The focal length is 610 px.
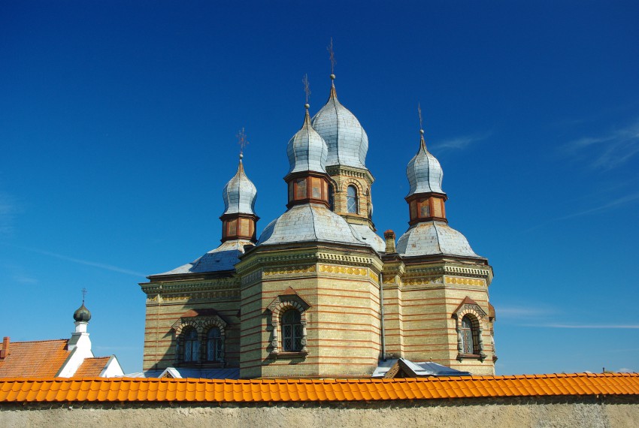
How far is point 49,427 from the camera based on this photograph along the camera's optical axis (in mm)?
8352

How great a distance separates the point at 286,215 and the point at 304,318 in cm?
378

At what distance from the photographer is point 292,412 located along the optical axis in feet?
28.5

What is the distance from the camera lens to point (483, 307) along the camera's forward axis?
875 inches

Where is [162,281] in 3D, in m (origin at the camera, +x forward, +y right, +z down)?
(23.95, -6.15, 2.63)

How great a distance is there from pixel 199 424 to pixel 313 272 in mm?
10311

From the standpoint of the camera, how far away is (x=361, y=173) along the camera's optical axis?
84.7ft

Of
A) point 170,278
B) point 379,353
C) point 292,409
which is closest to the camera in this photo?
point 292,409

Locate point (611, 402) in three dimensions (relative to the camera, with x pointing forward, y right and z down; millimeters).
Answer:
(9375, 4466, 2891)

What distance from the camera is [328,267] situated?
18.9m

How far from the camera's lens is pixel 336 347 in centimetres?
1819

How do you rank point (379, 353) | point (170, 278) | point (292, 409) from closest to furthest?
point (292, 409)
point (379, 353)
point (170, 278)

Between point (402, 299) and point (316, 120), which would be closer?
point (402, 299)

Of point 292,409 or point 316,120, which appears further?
point 316,120

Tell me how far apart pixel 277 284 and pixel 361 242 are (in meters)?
3.11

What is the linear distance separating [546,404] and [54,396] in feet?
23.3

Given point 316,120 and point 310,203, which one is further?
point 316,120

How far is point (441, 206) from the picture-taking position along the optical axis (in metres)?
24.5

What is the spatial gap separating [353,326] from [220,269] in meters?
7.49

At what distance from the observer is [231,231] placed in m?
27.0

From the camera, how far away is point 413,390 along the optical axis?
9078mm

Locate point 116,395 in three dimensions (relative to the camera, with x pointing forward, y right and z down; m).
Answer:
(8.48, -2.80, 2.51)

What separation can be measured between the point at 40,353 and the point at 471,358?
19.8 metres
